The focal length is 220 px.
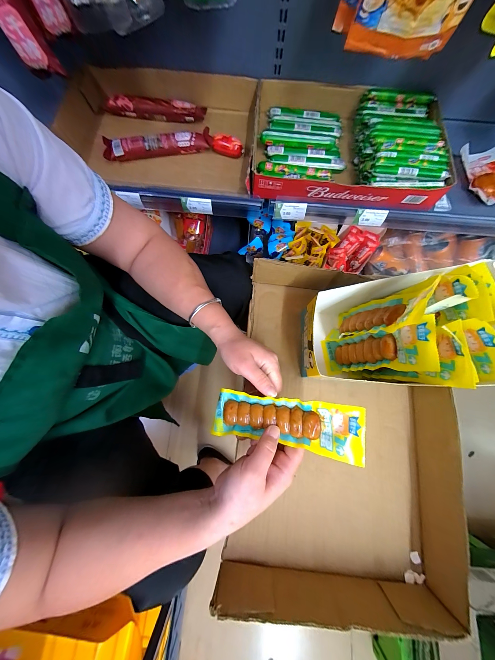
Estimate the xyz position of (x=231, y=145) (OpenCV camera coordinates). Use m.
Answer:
(-0.037, -0.427, 0.514)

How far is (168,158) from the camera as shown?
53.4cm

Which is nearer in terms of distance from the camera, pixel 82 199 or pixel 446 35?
pixel 82 199

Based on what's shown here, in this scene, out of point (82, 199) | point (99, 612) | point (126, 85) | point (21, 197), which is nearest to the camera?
point (21, 197)

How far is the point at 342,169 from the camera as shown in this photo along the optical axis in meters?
0.518

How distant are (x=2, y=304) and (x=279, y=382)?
0.884ft

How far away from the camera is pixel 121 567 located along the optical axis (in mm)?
221

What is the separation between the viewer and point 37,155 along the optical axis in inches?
7.39

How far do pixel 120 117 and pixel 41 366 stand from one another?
2.259 ft

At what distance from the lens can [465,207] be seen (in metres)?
0.521

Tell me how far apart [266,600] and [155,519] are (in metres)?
0.156

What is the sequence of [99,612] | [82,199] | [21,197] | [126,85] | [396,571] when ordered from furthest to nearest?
[126,85], [99,612], [396,571], [82,199], [21,197]

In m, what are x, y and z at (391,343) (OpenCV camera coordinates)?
(0.166, 0.016, 0.254)

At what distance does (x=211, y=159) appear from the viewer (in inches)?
21.32

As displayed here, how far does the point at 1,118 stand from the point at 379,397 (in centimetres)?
50.2

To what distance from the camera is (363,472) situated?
0.320 metres

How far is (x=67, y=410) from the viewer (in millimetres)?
330

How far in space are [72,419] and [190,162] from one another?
0.598 m

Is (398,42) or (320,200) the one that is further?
(320,200)

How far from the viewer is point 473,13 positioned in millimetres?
368

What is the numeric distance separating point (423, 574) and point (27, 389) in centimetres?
52.0

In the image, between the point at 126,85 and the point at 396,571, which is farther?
the point at 126,85

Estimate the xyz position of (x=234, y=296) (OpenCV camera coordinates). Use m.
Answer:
(-0.022, -0.060, 0.393)
